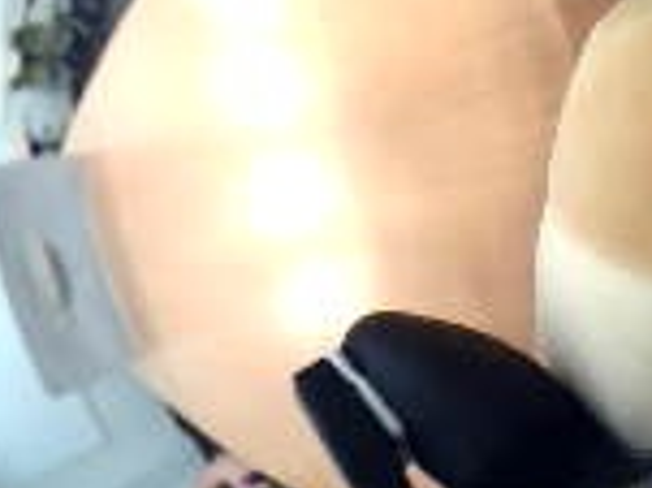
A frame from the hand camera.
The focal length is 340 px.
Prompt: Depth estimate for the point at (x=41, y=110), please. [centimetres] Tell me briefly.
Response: I'd say 222 cm.

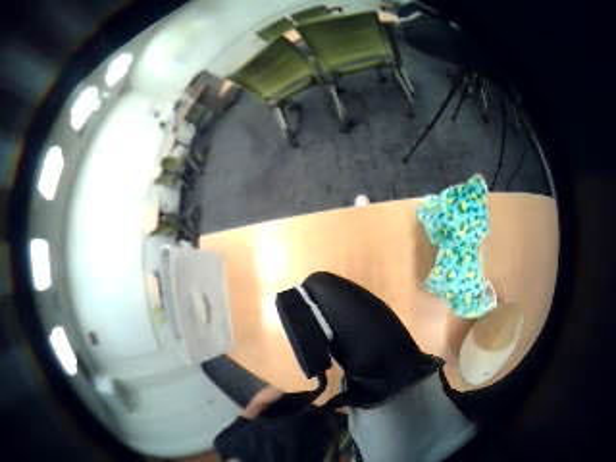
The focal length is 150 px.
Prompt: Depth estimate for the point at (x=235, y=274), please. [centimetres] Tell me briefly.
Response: I'd say 41 cm.

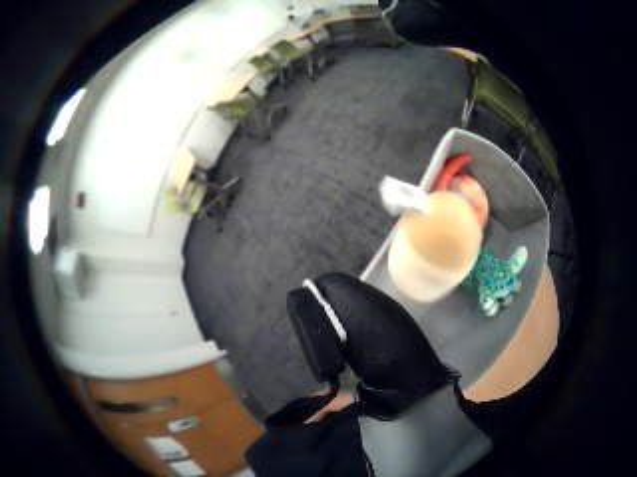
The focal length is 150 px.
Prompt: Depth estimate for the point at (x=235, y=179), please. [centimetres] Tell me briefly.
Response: I'd say 204 cm.

